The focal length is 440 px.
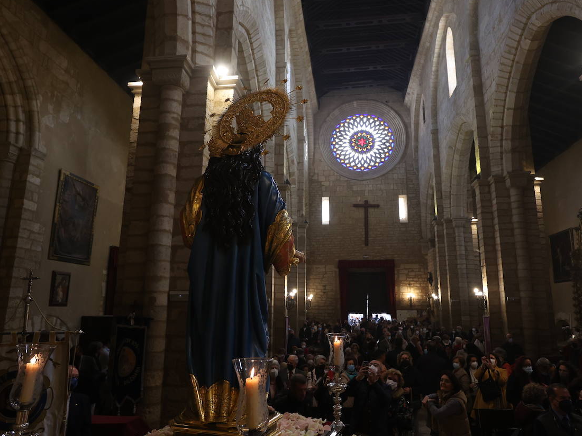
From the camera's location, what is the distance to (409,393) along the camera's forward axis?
5466 millimetres

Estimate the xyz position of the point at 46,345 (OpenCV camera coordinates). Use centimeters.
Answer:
(-96, 50, 177)

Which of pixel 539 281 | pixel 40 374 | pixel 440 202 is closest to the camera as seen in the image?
pixel 40 374

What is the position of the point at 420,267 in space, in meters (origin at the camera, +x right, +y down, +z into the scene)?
(6.33, 2.42, 21.09)

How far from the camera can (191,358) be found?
248 centimetres

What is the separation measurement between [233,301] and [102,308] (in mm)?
9701

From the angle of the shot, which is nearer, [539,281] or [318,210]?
[539,281]

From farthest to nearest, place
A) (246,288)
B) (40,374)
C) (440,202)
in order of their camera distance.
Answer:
1. (440,202)
2. (246,288)
3. (40,374)

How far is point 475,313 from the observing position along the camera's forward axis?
1435 centimetres

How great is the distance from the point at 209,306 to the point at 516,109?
387 inches

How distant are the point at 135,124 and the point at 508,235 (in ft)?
27.0

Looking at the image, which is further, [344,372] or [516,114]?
[516,114]

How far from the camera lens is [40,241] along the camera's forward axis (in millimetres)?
8688

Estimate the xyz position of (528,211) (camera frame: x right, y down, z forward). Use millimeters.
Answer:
(5416, -146, 9794)

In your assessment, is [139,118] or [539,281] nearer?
[139,118]

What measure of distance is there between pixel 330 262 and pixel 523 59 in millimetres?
14044

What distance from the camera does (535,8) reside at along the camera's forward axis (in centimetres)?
857

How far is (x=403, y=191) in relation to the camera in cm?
2211

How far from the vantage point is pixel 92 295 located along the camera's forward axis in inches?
419

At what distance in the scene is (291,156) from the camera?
55.4 feet

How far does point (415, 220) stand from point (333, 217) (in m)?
4.12

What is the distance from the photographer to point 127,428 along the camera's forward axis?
13.4ft

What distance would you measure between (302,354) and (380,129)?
17.5m
